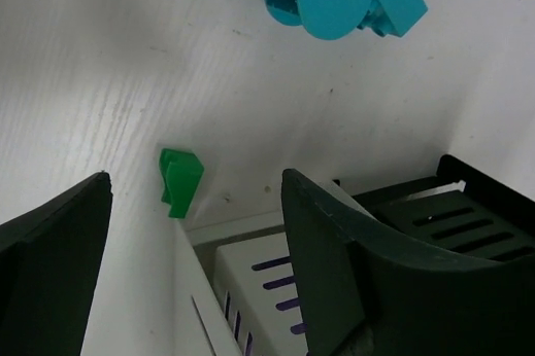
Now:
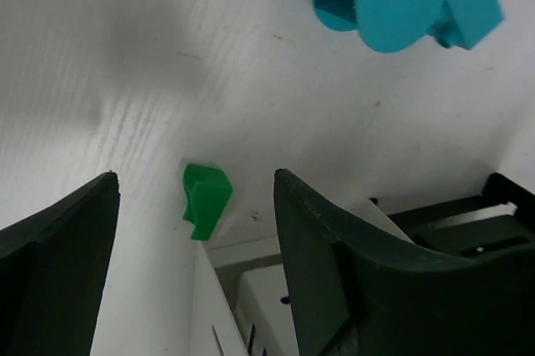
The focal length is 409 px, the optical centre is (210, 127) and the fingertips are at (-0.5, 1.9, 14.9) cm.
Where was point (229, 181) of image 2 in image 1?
[202, 164]
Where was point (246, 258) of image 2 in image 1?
[222, 236]
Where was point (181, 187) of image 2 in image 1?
[158, 171]
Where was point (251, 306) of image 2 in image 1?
[225, 275]
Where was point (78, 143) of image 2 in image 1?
[63, 130]
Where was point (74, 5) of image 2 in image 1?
[57, 7]
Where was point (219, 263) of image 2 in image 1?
[196, 242]
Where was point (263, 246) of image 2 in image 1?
[237, 226]
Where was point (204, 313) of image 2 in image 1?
[185, 288]
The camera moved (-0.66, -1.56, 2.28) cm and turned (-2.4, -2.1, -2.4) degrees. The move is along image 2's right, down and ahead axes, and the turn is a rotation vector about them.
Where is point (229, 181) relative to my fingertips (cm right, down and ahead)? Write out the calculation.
Same point in image 1: (202, 164)
Lens distortion: small
Corrected for the turn = (202, 164) rotated by (2.4, 2.1, 2.4) degrees = (216, 147)
Shift in y = 147 - 181 = -34 px
Pixels from centre = 147 - 127 = 20 px
Depth = (focal length · move down - pixels from centre · move ahead) / shift = (409 · (-1.56) - 20 · 2.28) / (-34) = (-638.04 - 45.6) / (-34) = -683.64 / (-34) = 20.1 cm
Right of the camera = (x - centre x) · depth / focal length = (229 - 210) · 20.1 / 409 = 0.9 cm
Down from the camera = (y - centre y) · depth / focal length = (181 - 127) · 20.1 / 409 = 2.7 cm
Offset = (right, down, depth) - fingertips = (0.9, 2.7, 20.1) - (-0.5, 1.9, 14.9) = (1.4, 0.8, 5.2) cm
Between the fingers? no
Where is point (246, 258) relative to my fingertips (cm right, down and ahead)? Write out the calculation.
Same point in image 1: (222, 236)
Lens distortion: small
Corrected for the turn = (222, 236) rotated by (2.4, 2.1, 2.4) degrees = (233, 219)
Shift in y = 219 - 258 = -39 px
Pixels from centre = 219 - 127 = 92 px
Depth = (focal length · move down - pixels from centre · move ahead) / shift = (409 · (-1.56) - 92 · 2.28) / (-39) = (-638.04 - 209.76) / (-39) = -847.8 / (-39) = 21.7 cm
Right of the camera = (x - centre x) · depth / focal length = (246 - 210) · 21.7 / 409 = 1.9 cm
Down from the camera = (y - centre y) · depth / focal length = (258 - 127) · 21.7 / 409 = 7.0 cm
Offset = (right, down, depth) - fingertips = (1.9, 7.0, 21.7) - (-0.5, 1.9, 14.9) = (2.4, 5.1, 6.8) cm
Between the fingers? no
